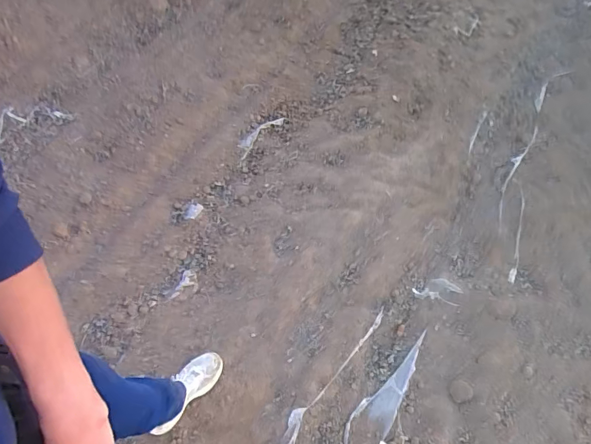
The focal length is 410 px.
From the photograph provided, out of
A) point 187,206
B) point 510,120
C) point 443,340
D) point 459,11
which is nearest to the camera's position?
point 443,340

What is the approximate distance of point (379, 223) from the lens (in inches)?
61.03

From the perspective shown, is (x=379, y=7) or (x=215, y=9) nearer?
(x=215, y=9)

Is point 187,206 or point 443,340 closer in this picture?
point 443,340

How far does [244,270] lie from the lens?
1434 mm

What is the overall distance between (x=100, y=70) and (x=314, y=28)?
1.013 m

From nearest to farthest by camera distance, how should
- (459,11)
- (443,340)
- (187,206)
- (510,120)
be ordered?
(443,340)
(187,206)
(510,120)
(459,11)

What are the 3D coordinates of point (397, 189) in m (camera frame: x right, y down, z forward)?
(0.412, -0.130, 1.647)

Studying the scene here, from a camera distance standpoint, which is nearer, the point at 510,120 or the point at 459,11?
the point at 510,120

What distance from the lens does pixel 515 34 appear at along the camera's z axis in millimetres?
2133

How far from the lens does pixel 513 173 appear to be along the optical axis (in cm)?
169.9

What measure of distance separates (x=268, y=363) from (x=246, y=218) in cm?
52.6

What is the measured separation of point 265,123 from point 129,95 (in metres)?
0.557

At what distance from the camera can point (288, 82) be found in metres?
1.847

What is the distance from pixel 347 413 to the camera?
1.269 m

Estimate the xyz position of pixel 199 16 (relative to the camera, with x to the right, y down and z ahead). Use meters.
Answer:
(-0.441, -0.942, 1.863)

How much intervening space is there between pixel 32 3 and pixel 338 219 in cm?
163.2

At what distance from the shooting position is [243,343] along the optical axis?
1.315 meters

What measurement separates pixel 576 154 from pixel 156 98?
1.773m

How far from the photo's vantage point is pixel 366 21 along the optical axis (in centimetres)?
212.2

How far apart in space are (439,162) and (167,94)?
3.843ft

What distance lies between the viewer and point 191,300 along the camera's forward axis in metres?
1.378

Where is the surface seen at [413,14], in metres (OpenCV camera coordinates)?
(0.607, -1.064, 2.085)
